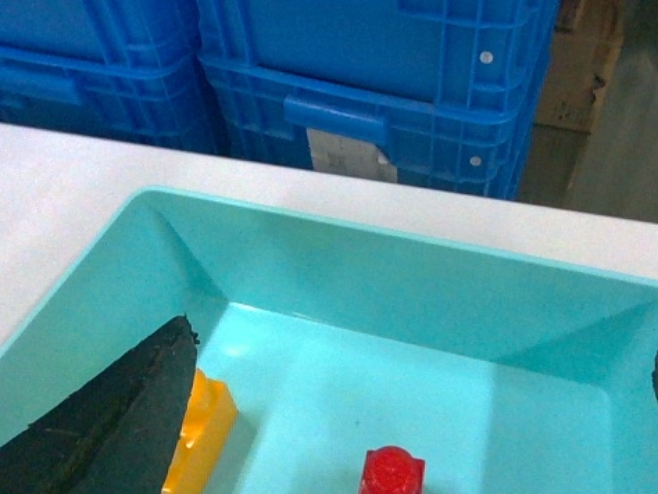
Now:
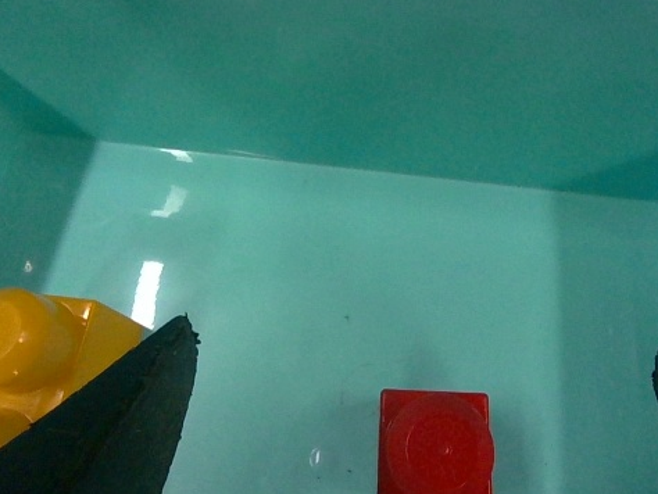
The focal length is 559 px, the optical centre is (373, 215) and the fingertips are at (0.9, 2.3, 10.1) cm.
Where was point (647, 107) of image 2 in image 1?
[539, 314]
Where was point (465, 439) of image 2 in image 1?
[404, 466]
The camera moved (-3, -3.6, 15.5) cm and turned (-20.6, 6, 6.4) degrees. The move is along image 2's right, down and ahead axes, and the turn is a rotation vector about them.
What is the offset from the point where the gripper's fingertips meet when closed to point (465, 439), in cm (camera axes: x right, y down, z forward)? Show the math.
Same point in image 1: (404, 466)
Lens distortion: small
Corrected for the turn = (404, 466) rotated by (20.6, -6, -6.4) degrees = (359, 249)
Parallax in y = 249 - 439 = -190 px
Pixels from centre = 249 - 215 = 34 px
Depth = (focal length × move down - pixels from centre × move ahead) / parallax = (559 × (-3.6) - 34 × 15.5) / (-190) = (-2012.4 - 527) / (-190) = -2539.4 / (-190) = 13.4 cm
Right of the camera = (x - centre x) × depth / focal length = (465 - 373) × 13.4 / 559 = 2.2 cm
Down from the camera = (y - centre y) × depth / focal length = (439 - 215) × 13.4 / 559 = 5.4 cm
From the fingertips = (right, down, depth) - fingertips = (2.2, 5.4, 13.4) - (0.9, 2.3, 10.1) = (1.3, 3.1, 3.3) cm
Would closing now pinch that exact spot? no
